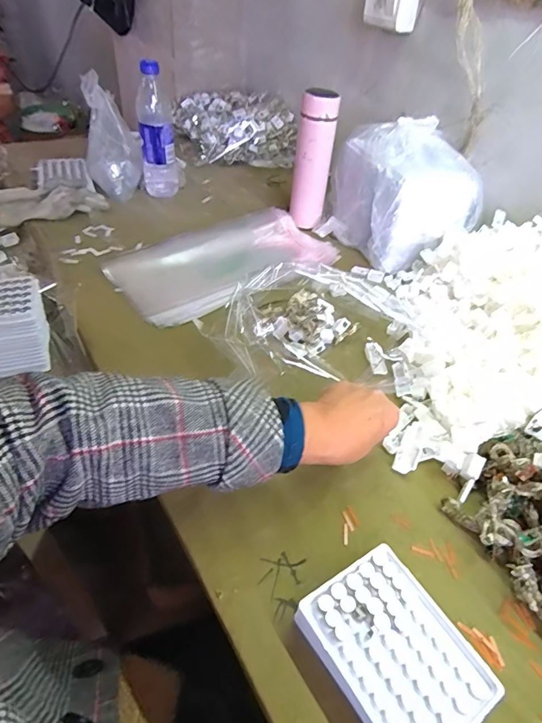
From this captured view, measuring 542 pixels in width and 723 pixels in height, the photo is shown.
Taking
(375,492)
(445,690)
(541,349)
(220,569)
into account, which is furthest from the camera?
(541,349)

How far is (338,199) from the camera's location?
83.4 cm

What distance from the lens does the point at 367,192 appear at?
0.738 m

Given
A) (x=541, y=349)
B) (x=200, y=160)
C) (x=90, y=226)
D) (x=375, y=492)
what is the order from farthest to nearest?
(x=200, y=160) → (x=90, y=226) → (x=541, y=349) → (x=375, y=492)

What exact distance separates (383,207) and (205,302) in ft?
1.023

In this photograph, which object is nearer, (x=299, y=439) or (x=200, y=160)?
(x=299, y=439)

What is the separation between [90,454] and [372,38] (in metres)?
0.875

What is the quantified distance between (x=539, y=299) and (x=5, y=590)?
3.331 feet

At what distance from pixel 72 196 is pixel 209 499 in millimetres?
615

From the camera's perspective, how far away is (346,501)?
434 mm

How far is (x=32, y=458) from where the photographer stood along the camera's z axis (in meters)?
0.292

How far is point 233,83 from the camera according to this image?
1.220 m

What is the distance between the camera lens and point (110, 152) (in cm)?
86.4

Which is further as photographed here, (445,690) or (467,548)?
(467,548)

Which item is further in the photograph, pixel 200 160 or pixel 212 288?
pixel 200 160

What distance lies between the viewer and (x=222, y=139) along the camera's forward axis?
1.010m

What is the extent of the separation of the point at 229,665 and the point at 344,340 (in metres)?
0.436

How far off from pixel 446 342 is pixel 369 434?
25.3 cm

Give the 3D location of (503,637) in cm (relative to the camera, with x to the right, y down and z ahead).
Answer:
(19.7, 23.4, 35.4)

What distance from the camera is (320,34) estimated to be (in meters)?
0.968

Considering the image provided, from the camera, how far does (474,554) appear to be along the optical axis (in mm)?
407

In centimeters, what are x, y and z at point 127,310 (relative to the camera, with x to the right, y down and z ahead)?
(-19.4, -6.8, 61.6)

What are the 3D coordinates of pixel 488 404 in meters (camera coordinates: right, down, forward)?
(0.249, 0.050, 0.489)
